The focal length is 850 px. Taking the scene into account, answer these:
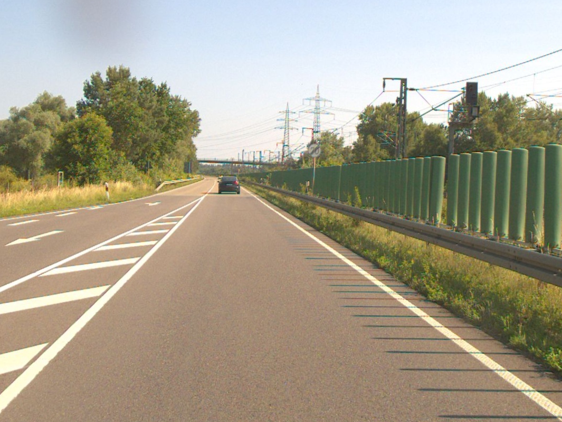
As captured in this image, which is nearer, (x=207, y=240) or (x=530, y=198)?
(x=530, y=198)

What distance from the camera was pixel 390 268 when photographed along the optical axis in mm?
14123

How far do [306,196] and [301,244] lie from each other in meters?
19.8

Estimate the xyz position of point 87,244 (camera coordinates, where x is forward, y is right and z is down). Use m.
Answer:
(18.27, -4.16, 0.69)

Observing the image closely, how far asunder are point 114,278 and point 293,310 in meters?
3.83

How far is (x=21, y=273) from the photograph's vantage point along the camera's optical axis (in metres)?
13.0

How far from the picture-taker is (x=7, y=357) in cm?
706

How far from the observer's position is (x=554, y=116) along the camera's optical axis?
61886mm

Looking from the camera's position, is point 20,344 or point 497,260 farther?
point 497,260

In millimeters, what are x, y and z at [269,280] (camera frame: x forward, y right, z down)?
(12436, -175, 965)

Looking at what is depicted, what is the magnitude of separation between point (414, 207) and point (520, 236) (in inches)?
251

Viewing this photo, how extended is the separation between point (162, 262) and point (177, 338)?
6856 mm

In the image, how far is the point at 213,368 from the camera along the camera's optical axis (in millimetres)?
6694

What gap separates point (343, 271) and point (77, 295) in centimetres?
482

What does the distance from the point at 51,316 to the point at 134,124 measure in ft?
215

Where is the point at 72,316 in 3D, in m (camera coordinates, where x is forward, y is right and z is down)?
(9.14, -2.24, 1.07)

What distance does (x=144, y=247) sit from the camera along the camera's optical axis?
17.7 m

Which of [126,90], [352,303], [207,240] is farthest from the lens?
[126,90]

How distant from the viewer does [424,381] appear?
6.55 m

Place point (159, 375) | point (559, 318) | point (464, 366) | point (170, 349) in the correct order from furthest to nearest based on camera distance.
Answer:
point (559, 318) > point (170, 349) > point (464, 366) > point (159, 375)

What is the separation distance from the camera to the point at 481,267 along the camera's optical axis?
12608 mm

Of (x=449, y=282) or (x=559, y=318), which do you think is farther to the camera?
(x=449, y=282)

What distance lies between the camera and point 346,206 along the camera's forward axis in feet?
84.3
